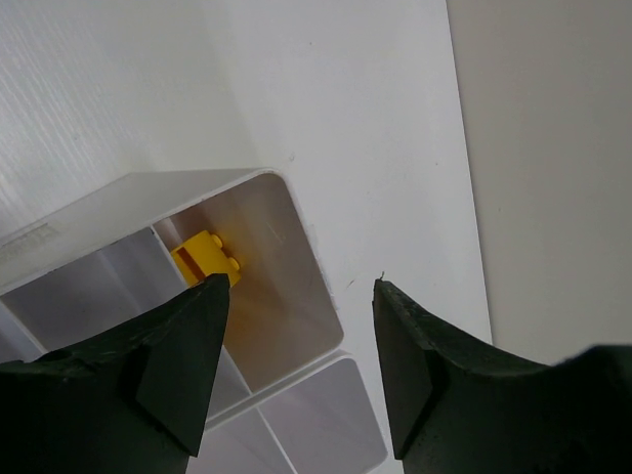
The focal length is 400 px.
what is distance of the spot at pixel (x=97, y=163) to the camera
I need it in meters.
about 0.229 meters
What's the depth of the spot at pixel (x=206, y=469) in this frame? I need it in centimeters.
about 19.2 centimeters
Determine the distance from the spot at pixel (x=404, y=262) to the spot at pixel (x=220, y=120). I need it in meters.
about 0.272 meters
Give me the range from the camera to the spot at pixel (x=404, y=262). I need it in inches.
about 18.2 inches
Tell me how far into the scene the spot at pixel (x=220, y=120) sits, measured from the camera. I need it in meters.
about 0.280 meters
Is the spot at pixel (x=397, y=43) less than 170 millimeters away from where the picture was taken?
no
